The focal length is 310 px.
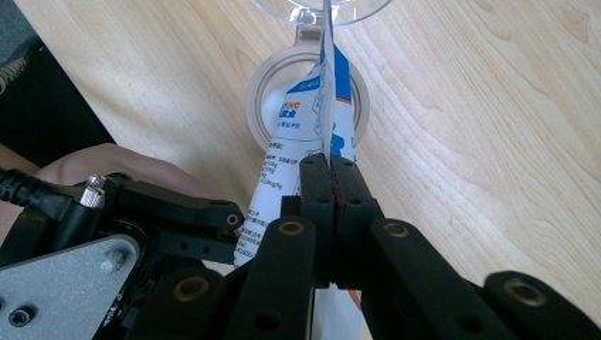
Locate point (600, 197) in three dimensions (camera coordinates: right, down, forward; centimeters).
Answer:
(29.5, 2.7, 30.1)

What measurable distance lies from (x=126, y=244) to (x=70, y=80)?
0.957 feet

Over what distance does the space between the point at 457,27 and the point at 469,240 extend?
0.671 feet

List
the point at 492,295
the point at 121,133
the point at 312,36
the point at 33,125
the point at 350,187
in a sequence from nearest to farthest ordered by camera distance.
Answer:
the point at 492,295, the point at 350,187, the point at 312,36, the point at 121,133, the point at 33,125

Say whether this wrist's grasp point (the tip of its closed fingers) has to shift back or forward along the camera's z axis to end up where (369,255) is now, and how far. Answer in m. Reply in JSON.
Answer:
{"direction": "back", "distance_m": 0.036}

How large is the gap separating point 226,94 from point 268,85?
0.337 feet

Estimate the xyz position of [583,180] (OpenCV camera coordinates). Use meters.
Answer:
(0.278, 0.011, 0.300)

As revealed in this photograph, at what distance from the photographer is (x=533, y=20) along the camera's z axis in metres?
0.29

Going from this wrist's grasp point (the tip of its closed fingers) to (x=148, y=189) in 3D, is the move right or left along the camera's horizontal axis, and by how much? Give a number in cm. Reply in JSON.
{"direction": "left", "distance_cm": 7.6}

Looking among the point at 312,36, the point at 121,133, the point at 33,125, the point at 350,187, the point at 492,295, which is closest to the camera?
the point at 492,295

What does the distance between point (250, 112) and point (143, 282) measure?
0.11 metres

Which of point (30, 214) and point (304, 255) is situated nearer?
point (304, 255)

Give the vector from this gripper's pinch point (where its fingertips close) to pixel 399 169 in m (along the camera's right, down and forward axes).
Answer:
(0.085, -0.007, 0.179)

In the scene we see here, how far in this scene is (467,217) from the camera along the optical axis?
0.30 m

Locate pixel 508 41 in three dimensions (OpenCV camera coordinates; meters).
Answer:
(0.200, -0.123, 0.294)

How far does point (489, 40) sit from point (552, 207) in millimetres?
174

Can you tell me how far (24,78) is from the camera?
0.32m

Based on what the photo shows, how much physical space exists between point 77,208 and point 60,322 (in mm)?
38

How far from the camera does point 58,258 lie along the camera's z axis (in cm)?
9.0

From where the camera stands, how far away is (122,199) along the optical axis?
0.419 ft

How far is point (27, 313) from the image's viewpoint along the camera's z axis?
0.09m

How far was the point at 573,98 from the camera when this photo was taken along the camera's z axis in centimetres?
29.8

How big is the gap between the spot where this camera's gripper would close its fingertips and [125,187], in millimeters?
85

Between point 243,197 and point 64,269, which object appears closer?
point 64,269

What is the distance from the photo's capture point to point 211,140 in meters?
0.28

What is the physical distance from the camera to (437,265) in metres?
0.06

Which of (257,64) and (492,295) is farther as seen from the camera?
(257,64)
